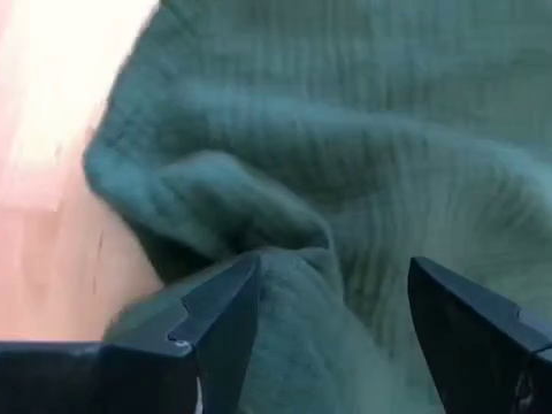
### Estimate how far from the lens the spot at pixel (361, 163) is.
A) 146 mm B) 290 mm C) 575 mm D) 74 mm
A

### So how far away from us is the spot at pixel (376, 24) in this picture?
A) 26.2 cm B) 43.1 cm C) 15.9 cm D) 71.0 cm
C

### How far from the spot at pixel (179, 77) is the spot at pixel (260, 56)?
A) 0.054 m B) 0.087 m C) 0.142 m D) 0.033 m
D

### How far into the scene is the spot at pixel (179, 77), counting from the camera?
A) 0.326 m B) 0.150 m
B

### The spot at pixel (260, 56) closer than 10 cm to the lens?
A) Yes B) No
B

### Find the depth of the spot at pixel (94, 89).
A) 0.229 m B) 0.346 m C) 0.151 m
C

